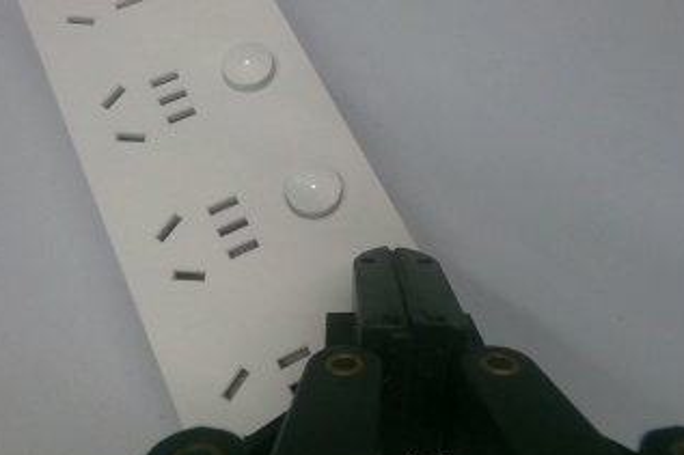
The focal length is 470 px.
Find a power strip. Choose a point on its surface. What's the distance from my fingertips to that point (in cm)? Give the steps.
Where the fingertips would meet: pixel (377, 294), depth ≈ 11.2 cm
Power strip: pixel (197, 184), depth ≈ 11.6 cm
Forward = object depth - fingertip depth = 11.6 - 11.2 = 0.4 cm
Right of the fingertips ≈ -4.4 cm
Down from the fingertips ≈ -2.7 cm
Straight-line distance = √(forward² + right² + down²) = √(0.4² + (-4.4)² + (-2.7)²) = 5.2 cm
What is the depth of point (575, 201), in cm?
15.3
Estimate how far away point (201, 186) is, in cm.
11.6
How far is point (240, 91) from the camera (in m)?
0.124
